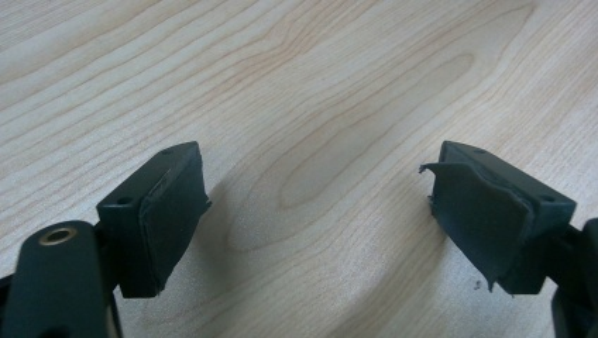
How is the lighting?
The lighting is soft and fairly even, with faint shadows near the gripper fingers.
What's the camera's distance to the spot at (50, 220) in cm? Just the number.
10.1
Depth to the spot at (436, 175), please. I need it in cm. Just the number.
9.1
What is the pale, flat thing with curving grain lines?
A wood-grain tabletop
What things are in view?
Two dark gripper fingers and a bare wood-grain surface are in view.
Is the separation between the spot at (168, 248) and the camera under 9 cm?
Yes
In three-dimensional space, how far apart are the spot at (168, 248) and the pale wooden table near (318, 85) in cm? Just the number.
8.3
